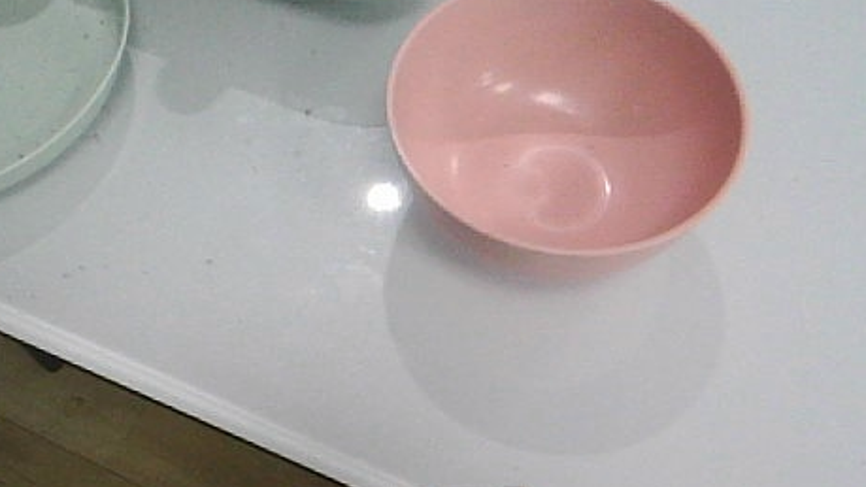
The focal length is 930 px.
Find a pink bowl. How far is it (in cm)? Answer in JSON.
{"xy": [568, 114], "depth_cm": 40.6}
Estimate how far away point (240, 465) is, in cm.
114.5
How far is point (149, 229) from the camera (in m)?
0.389
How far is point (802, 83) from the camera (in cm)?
43.2
